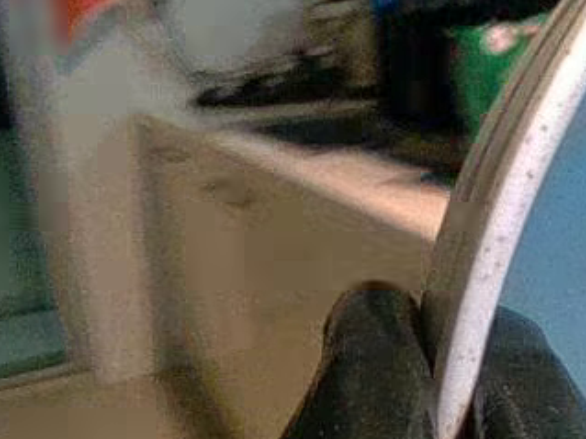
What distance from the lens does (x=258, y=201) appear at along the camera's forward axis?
1.02 meters

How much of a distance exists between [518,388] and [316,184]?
2.520ft

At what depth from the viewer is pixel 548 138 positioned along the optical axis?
0.218ft

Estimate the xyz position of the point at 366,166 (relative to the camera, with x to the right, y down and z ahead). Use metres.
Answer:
(0.087, -0.063, 0.893)

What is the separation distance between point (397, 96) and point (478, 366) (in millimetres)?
863

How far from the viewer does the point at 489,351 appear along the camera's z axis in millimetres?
74

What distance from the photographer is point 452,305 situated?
0.07m

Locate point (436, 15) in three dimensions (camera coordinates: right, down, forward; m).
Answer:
(0.157, -0.224, 0.828)

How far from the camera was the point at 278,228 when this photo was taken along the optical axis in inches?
38.15

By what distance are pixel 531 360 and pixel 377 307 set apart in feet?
0.06

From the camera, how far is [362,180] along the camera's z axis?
82.1 centimetres

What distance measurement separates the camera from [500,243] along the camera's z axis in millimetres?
68

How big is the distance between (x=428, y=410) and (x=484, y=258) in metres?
0.01

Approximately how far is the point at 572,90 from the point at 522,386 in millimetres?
28

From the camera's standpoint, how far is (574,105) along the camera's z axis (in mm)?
66

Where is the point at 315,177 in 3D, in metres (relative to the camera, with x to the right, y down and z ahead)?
(0.025, -0.047, 0.858)

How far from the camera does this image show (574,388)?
0.228ft
